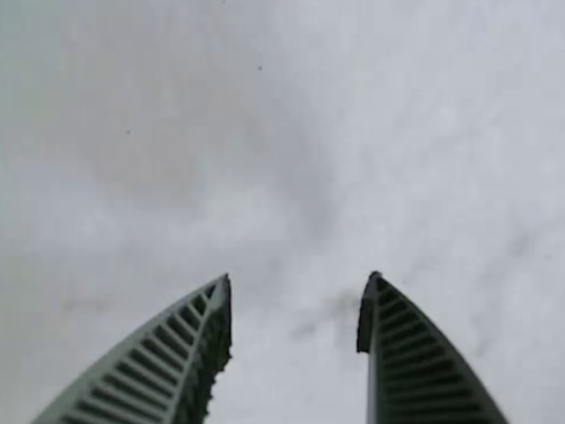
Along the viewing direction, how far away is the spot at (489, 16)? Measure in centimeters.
14.5 cm or so.
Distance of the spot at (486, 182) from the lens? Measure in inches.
6.1 in, roughly.
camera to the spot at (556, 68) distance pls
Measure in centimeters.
The camera is 14.9 cm from the spot at (556, 68).
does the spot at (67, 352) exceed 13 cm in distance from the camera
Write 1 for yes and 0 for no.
1
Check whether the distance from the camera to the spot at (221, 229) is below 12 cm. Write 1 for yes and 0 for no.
0
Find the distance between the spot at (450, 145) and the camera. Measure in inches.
Looks like 6.0 in.
